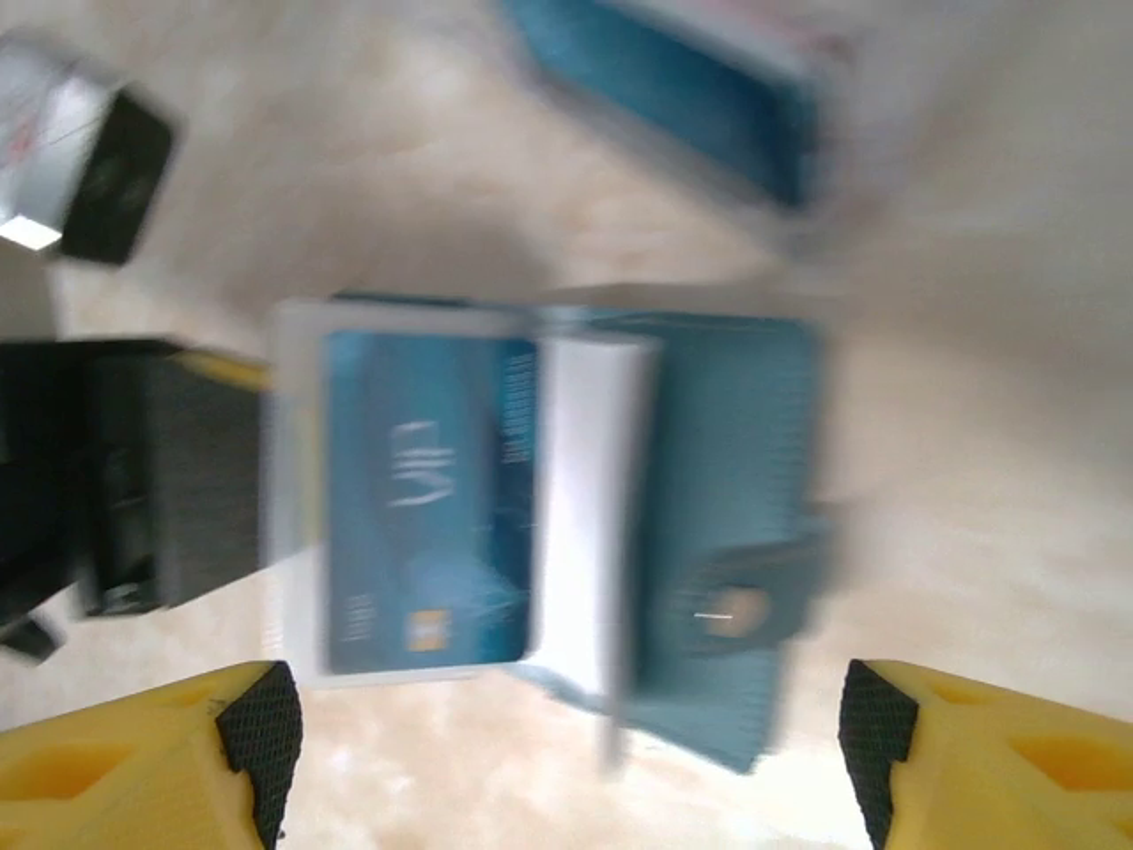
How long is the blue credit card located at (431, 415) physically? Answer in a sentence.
At its longest, the blue credit card located at (431, 415) measures roughly 8.4 cm.
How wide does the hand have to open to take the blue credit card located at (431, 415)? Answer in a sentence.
Width-wise, the blue credit card located at (431, 415) comes in at 5.0 cm.
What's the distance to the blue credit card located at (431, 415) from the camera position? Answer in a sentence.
From the viewpoint of this photo, the blue credit card located at (431, 415) is 17.0 cm away.
